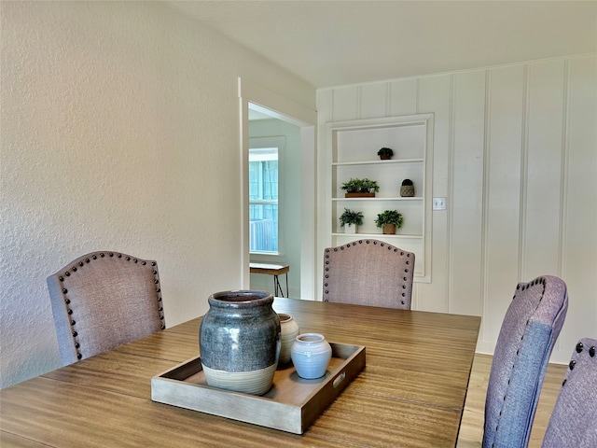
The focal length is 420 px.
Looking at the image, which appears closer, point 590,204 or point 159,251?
point 159,251

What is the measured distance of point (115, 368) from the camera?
1101 millimetres

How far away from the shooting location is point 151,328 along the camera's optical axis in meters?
1.54

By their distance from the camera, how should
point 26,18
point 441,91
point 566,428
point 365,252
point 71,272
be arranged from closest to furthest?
point 566,428 → point 71,272 → point 26,18 → point 365,252 → point 441,91

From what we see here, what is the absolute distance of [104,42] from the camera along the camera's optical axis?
1.93m

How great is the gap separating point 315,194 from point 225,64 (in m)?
1.62

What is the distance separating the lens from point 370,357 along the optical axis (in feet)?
3.91

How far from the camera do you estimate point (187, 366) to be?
1.01 metres

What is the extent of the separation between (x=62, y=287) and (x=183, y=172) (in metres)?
1.23

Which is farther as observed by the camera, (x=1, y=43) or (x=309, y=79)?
(x=309, y=79)

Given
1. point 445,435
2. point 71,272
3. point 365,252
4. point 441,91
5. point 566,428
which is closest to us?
point 566,428

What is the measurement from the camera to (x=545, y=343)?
0.76 metres

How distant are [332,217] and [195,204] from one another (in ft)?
5.85

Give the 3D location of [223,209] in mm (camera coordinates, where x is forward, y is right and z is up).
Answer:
(2736, -488, 94)

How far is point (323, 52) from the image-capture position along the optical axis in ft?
9.78

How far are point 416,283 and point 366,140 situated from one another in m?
1.39

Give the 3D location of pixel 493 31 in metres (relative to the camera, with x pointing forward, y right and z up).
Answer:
(2.62, 1.22, 1.20)

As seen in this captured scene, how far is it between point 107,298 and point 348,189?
2838mm

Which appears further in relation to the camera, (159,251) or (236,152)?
(236,152)

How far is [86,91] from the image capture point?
184 centimetres

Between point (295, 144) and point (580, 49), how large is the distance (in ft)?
9.14

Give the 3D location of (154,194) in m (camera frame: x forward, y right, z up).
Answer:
(2.21, -0.76, 0.15)

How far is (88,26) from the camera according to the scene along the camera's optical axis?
1.85m
